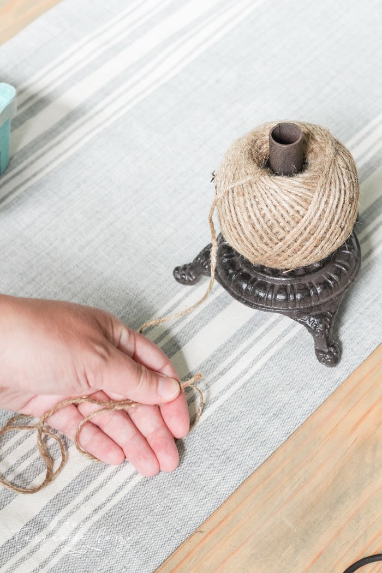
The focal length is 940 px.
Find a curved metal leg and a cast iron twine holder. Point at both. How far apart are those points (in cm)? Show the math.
Curved metal leg: pixel (322, 335), depth ≈ 65.3 cm
Cast iron twine holder: pixel (284, 286), depth ≈ 63.5 cm
Offset across the image ≈ 4.5 cm
Depth offset = 65.3 - 63.5 = 1.8 cm
Total distance = sqrt(offset across the image^2 + depth offset^2) = sqrt(4.5^2 + 1.8^2) = 4.8 cm
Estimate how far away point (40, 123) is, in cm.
79.0
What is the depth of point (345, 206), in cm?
58.9
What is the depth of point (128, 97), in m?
0.797
